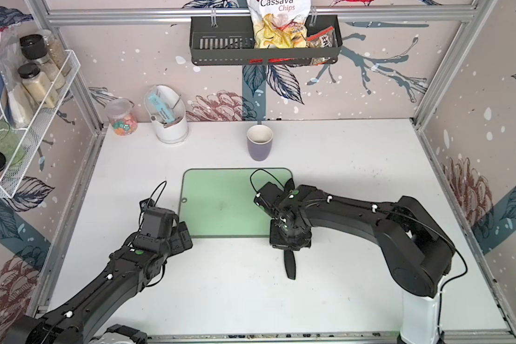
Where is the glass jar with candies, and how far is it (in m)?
(122, 114), 1.148 m
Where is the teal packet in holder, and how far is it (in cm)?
(165, 112), 106.1 cm
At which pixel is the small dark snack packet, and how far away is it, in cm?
(327, 38), 87.6 cm
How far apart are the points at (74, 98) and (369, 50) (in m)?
0.98
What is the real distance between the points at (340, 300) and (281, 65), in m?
0.72
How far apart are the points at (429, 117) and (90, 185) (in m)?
1.18
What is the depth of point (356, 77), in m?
1.16
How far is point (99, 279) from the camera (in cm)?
55.3
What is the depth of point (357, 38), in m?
1.06
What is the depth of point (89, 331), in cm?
47.1
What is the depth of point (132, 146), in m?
1.18
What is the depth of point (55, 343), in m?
0.41
